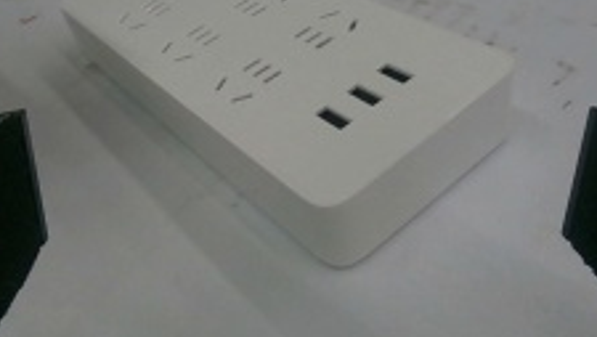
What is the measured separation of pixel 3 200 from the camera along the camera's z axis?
80 mm

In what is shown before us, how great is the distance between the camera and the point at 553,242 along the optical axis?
0.175 metres

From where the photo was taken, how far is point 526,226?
0.592 ft

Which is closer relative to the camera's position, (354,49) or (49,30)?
(354,49)

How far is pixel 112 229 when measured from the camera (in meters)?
0.211

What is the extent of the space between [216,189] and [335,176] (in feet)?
0.210

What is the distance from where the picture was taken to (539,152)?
0.200 metres

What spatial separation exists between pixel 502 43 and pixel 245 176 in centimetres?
12.6

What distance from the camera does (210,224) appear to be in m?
0.204

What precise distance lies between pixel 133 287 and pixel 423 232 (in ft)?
0.317

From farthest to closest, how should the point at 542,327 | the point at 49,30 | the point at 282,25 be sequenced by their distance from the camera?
the point at 49,30, the point at 282,25, the point at 542,327

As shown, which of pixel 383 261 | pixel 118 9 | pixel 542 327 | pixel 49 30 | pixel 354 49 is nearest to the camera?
pixel 542 327

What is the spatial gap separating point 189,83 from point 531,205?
0.126 m

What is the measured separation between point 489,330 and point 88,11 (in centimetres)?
22.9

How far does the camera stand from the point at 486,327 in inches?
6.31

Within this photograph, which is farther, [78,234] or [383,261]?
[78,234]

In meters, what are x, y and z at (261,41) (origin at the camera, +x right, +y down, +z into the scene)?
(-0.015, -0.050, 0.226)

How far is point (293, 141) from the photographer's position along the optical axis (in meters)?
0.181

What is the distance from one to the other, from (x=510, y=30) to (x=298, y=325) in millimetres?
159

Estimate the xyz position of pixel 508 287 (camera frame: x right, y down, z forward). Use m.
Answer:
(0.059, 0.034, 0.167)

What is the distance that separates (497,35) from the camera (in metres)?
0.249

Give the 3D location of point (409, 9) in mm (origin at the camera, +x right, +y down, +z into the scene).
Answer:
(52, -75, 276)

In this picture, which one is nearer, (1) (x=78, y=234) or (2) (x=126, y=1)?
(1) (x=78, y=234)
